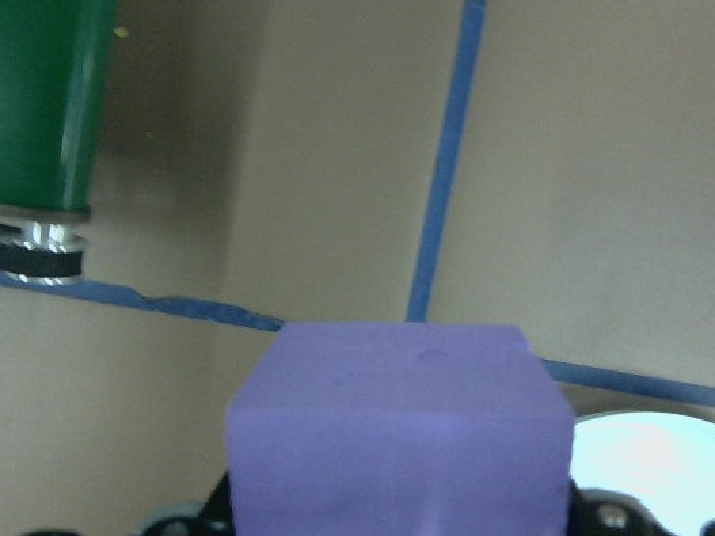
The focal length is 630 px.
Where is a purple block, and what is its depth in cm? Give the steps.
Location: (381, 437)
Edges: (227, 438), (571, 438)
Apparent span = 571 − 227 = 344 px
Real span ≈ 6.3 cm
Depth = focal length × real span ÷ apparent span = 630 × 6.3 ÷ 344 = 11.5 cm
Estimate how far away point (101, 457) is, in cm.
31.2
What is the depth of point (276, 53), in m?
0.287
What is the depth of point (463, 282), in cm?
30.2
